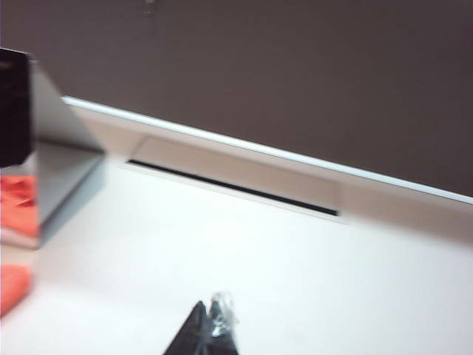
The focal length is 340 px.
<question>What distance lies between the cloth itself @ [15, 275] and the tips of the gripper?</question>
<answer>The fingertips are 362mm from the cloth itself @ [15, 275].</answer>
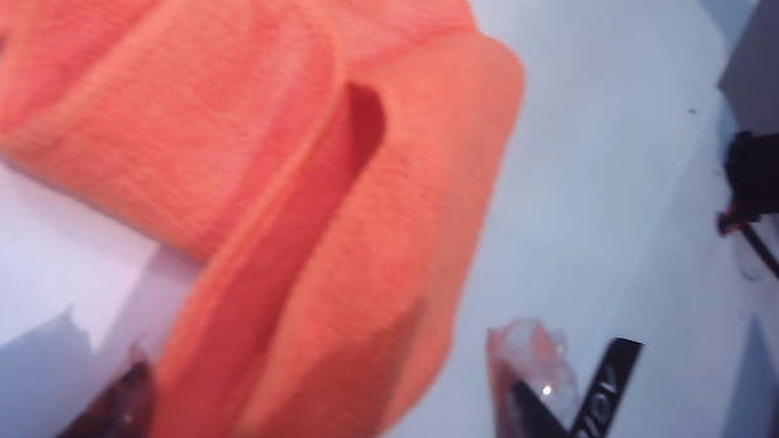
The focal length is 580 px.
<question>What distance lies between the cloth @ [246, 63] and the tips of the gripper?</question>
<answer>The fingertips are 76mm from the cloth.</answer>
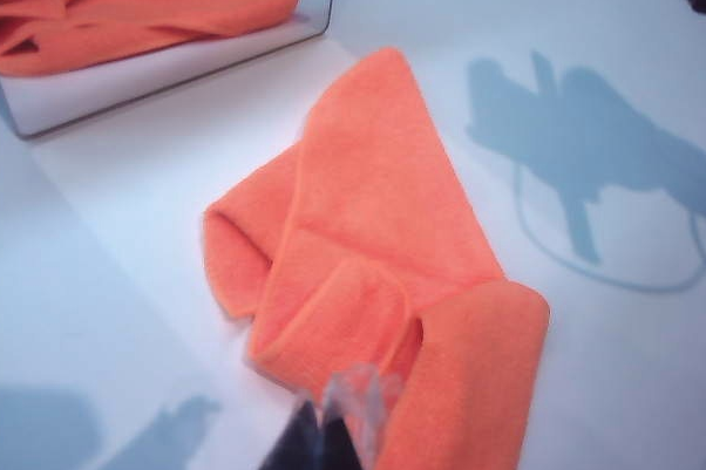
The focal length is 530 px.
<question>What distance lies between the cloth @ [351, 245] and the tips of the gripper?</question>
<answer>The fingertips are 173mm from the cloth @ [351, 245].</answer>
